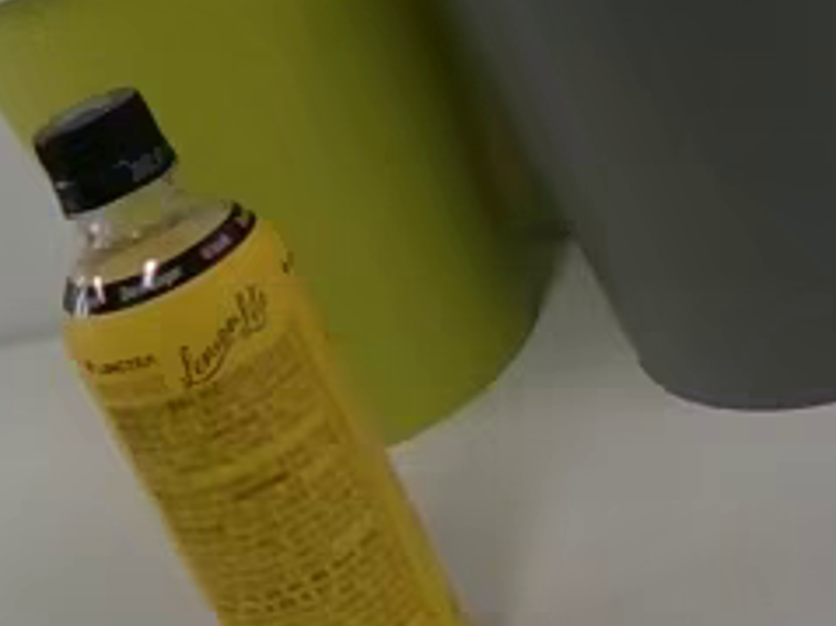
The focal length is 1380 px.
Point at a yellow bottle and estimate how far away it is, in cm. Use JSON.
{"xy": [264, 477], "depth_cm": 35.0}
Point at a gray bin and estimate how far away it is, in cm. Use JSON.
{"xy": [760, 61], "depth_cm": 41.9}
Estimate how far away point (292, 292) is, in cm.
35.7
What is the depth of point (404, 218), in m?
0.540
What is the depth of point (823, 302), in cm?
45.5
